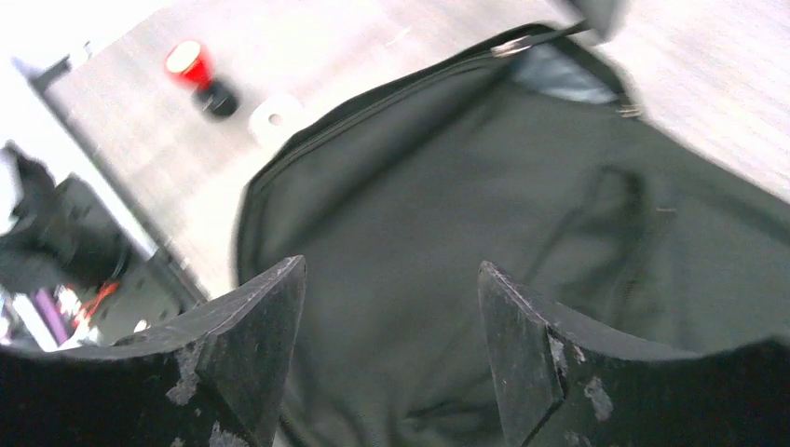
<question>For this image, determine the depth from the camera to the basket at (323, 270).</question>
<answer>The camera can't see the basket from here.</answer>
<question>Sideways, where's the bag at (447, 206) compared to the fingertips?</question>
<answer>Roughly 40 mm right.</answer>
